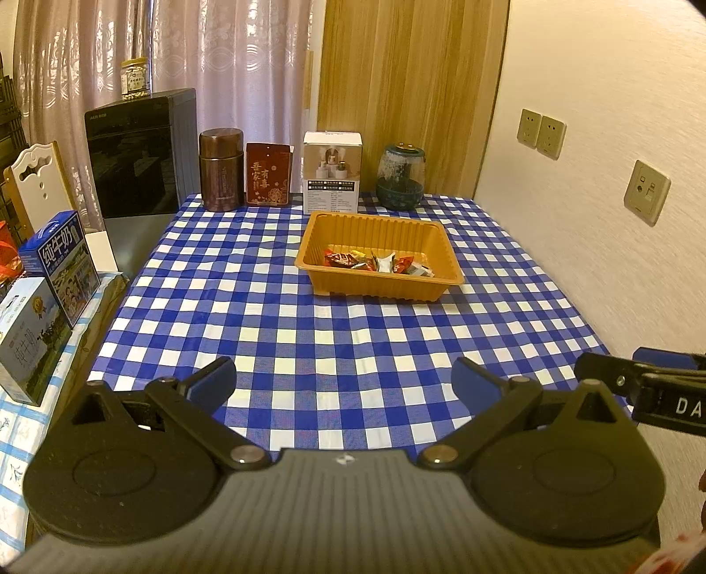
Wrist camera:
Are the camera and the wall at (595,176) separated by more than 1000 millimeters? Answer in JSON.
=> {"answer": false}
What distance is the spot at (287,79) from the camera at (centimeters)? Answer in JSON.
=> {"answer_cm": 138.6}
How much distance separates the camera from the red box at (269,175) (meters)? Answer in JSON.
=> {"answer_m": 0.752}
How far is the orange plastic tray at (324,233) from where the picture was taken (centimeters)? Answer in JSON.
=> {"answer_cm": 67.7}
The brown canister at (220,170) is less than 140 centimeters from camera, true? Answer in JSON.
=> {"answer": true}
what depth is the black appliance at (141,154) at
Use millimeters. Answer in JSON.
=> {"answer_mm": 811}
